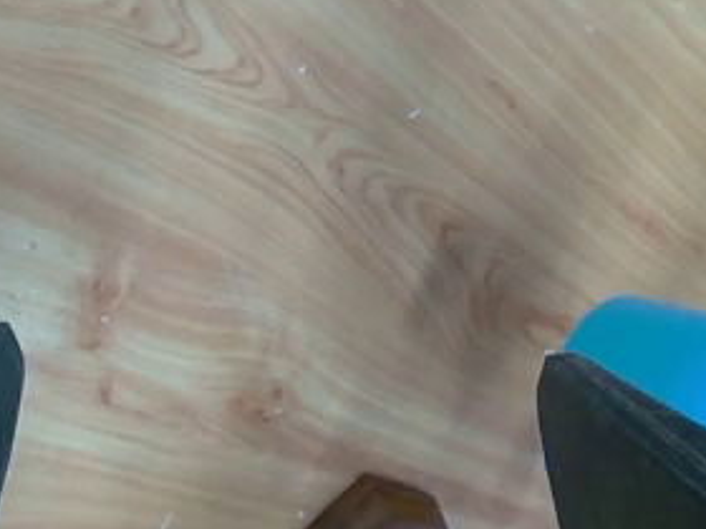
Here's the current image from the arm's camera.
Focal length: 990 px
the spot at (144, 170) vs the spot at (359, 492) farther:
spot at (359, 492)
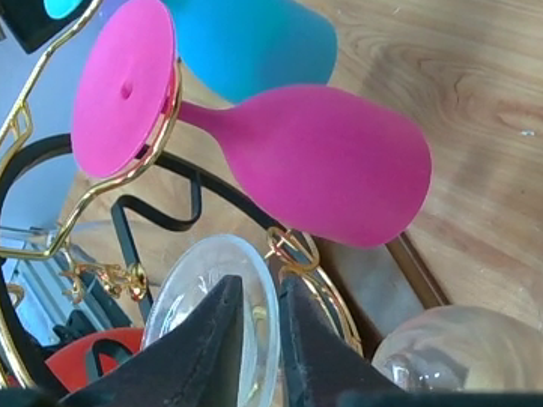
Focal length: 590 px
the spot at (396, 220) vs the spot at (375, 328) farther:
spot at (375, 328)
